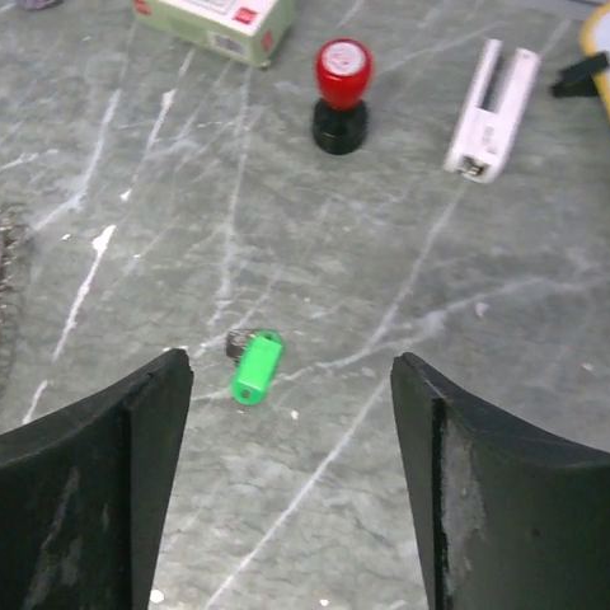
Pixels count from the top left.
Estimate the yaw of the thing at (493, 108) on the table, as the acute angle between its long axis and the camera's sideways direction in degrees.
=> 68°.
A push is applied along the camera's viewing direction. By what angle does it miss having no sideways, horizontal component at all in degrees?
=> 15°.
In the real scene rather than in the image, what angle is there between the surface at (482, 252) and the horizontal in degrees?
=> 0°.
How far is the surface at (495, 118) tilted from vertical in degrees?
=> 88°.
